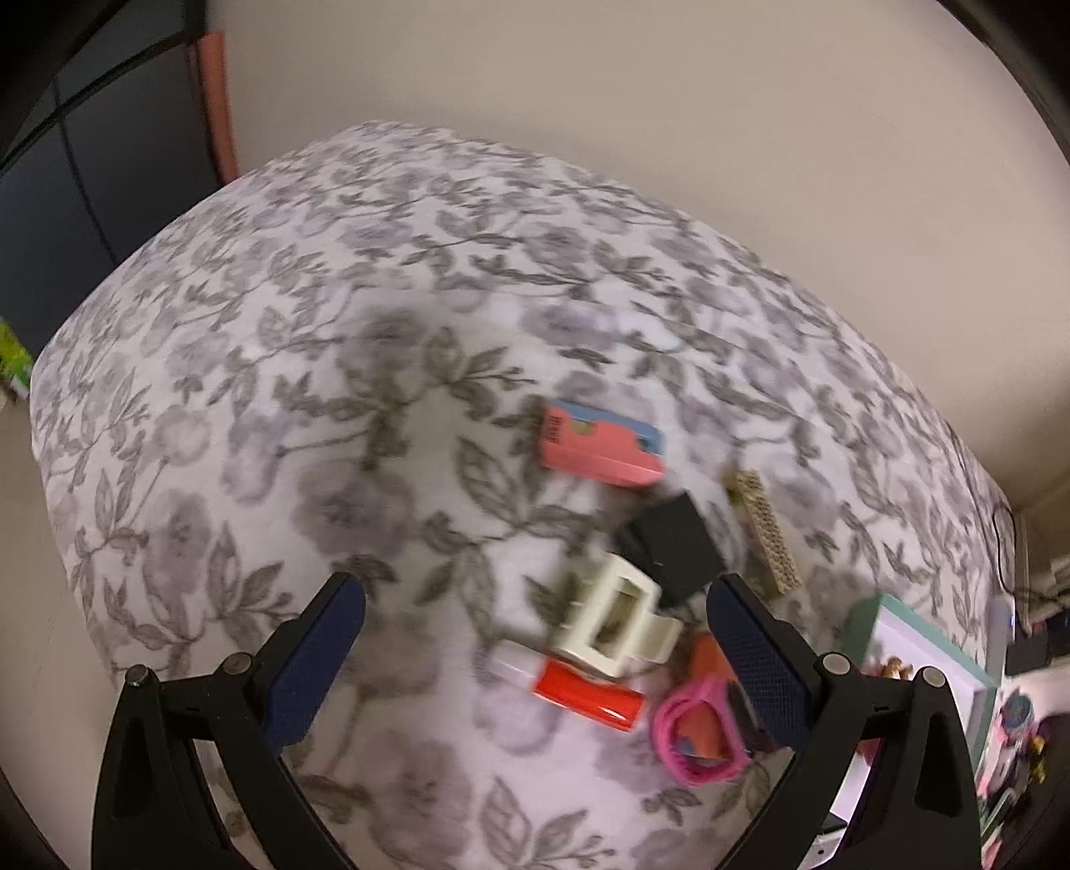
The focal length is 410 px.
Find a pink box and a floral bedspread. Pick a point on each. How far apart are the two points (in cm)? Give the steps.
Pink box: at (599, 446), depth ≈ 22.5 cm
Floral bedspread: at (281, 375), depth ≈ 24.4 cm
Difference across the image ≈ 21.7 cm
Depth difference = 24.4 - 22.5 = 1.9 cm
Total distance = sqrt(difference across the image^2 + depth difference^2) = sqrt(21.7^2 + 1.9^2) = 21.8 cm
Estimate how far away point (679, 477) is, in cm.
24.6
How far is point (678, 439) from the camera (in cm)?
25.9
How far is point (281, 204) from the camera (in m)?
0.351
